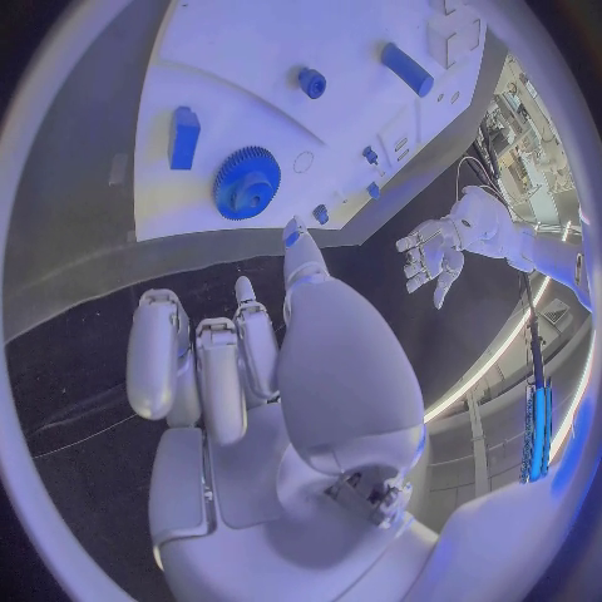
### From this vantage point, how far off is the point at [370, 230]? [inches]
23.3 in or so.

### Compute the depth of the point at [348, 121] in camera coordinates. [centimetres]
Estimated at 12.3 cm.

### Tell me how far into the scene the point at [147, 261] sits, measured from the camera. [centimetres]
I'd say 13.2 cm.

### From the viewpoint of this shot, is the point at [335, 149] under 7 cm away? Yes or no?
no

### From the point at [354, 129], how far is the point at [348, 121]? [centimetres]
Straight line: 1.9 cm.

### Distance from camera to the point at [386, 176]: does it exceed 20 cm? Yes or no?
yes

